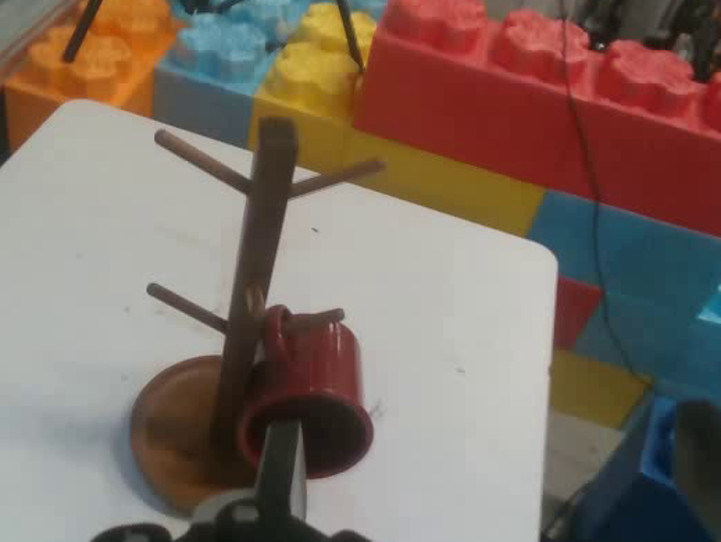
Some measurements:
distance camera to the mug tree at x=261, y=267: 0.533 metres.
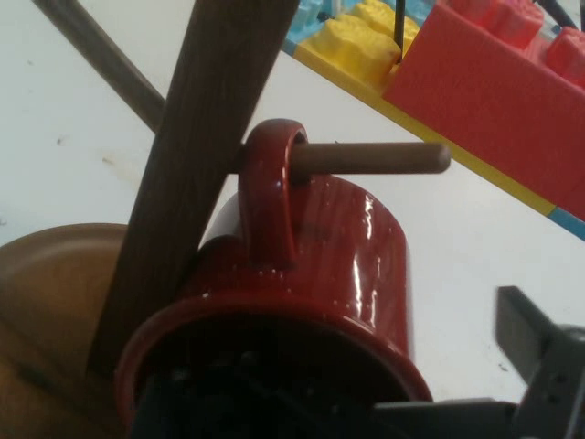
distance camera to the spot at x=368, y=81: 0.821 metres.
